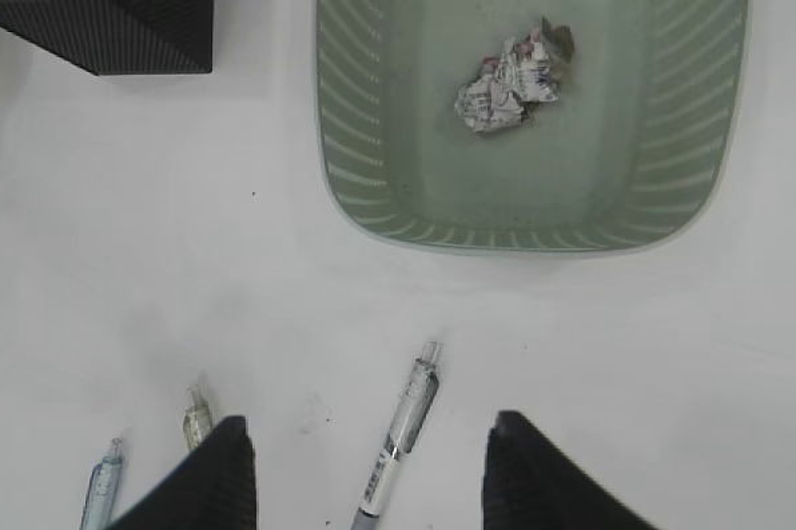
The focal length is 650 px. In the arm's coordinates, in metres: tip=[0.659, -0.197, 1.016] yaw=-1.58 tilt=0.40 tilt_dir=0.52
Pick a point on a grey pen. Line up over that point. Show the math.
Grey pen: pixel (106, 474)
Where the gripper would land: (445, 306)
Gap right in the image ≈ -0.189 m
Gap up in the image ≈ -0.097 m
Image right, in the arm's axes = (cos(yaw), sin(yaw)) = (cos(-1.58), sin(-1.58)) = (-0.009, -1.000)
Image up, in the arm's axes = (-sin(yaw), cos(yaw)) = (1.000, -0.009)
Move = gap right × image right + gap up × image up = -0.189 × (-0.009, -1.000) + (-0.097) × (1.000, -0.009) = (-0.095, 0.190) m
Goal = tip + move = (0.659, -0.197) + (-0.095, 0.190) = (0.564, -0.007) m
Distance to move = √((-0.095)² + 0.190²) = 0.212 m
Lined up before the move (within 0.02 m)? 0.212 ≥ 0.02, so no
